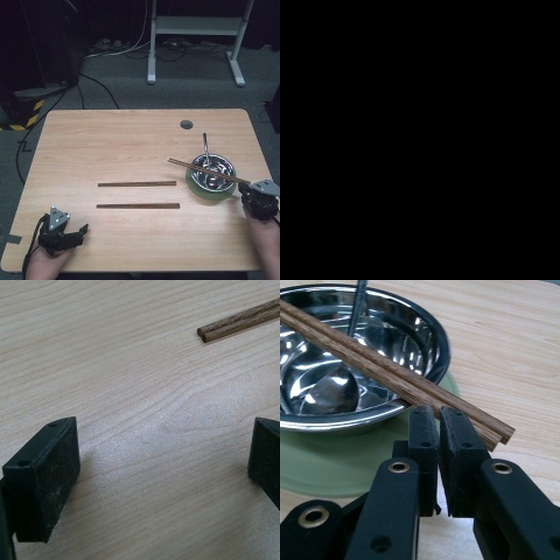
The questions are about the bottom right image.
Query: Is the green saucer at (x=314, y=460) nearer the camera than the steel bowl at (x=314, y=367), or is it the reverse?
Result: green saucer
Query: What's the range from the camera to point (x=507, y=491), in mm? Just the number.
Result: 62
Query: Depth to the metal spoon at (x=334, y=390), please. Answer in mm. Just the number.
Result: 160
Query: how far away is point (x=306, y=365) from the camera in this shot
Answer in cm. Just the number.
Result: 17.4
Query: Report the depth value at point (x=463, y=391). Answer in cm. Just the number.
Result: 20.4
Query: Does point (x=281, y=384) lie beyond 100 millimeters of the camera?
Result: yes
